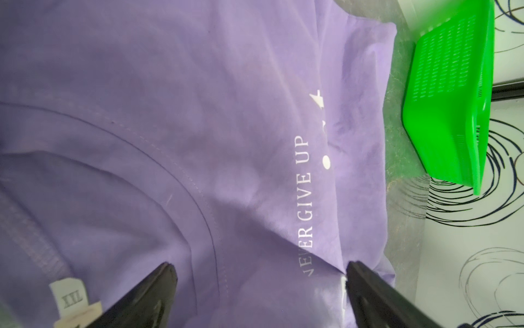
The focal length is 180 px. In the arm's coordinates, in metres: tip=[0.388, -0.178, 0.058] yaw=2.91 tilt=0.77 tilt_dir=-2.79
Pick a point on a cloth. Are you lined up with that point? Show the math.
Cloth: pixel (191, 125)
Where the gripper would land if lowered straight down: (218, 237)
Gap right in the picture ≈ -0.017 m
Gap up in the picture ≈ 0.073 m
Picture right, in the arm's axes = (cos(yaw), sin(yaw)) = (cos(2.91), sin(2.91)) = (-0.973, 0.230)
Picture up, in the arm's axes = (-sin(yaw), cos(yaw)) = (-0.230, -0.973)
Move = gap right × picture right + gap up × picture up = -0.017 × (-0.973, 0.230) + 0.073 × (-0.230, -0.973) = (0.000, -0.075) m
Goal = tip + move = (0.388, -0.178) + (0.000, -0.075) = (0.388, -0.253) m
Length of the move = √(0.000² + (-0.075)²) = 0.075 m
Lined up (within 0.02 m)? 0.075 ≥ 0.02, so no
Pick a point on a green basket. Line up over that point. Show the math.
Green basket: pixel (448, 92)
Where the gripper would land if lowered straight down: (218, 237)
Gap right in the picture ≈ 0.367 m
Gap up in the picture ≈ 0.145 m
Picture right, in the arm's axes = (cos(yaw), sin(yaw)) = (cos(2.91), sin(2.91)) = (-0.973, 0.230)
Picture up, in the arm's axes = (-sin(yaw), cos(yaw)) = (-0.230, -0.973)
Move = gap right × picture right + gap up × picture up = 0.367 × (-0.973, 0.230) + 0.145 × (-0.230, -0.973) = (-0.390, -0.057) m
Goal = tip + move = (0.388, -0.178) + (-0.390, -0.057) = (-0.002, -0.235) m
Length of the move = √((-0.390)² + (-0.057)²) = 0.394 m
Lined up already (within 0.02 m)? 0.394 ≥ 0.02, so no
